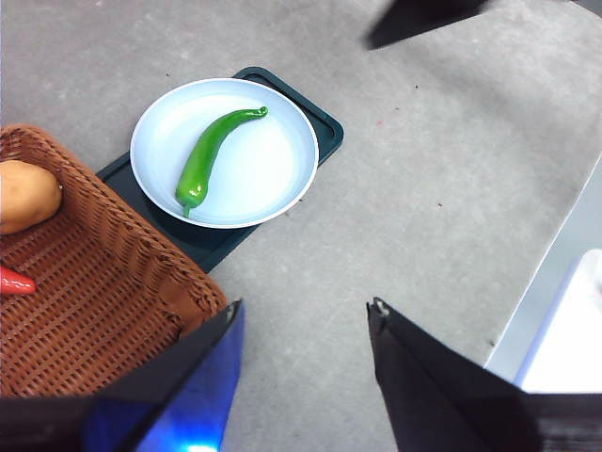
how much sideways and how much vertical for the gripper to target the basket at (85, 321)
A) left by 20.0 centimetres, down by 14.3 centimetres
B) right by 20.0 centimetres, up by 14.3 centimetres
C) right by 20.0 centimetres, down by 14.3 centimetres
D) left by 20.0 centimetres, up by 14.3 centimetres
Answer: A
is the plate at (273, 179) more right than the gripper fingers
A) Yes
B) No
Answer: B
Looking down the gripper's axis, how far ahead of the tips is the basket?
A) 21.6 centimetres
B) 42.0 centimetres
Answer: A
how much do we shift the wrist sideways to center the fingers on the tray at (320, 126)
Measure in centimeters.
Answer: Right by 1.5 centimetres.
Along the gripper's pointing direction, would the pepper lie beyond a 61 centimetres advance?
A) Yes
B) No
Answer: B
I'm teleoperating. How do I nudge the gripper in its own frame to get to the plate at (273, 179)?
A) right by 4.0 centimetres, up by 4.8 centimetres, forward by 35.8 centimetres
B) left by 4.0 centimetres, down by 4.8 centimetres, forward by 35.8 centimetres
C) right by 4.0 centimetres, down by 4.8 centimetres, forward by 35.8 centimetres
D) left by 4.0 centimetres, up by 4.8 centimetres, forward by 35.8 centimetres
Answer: B
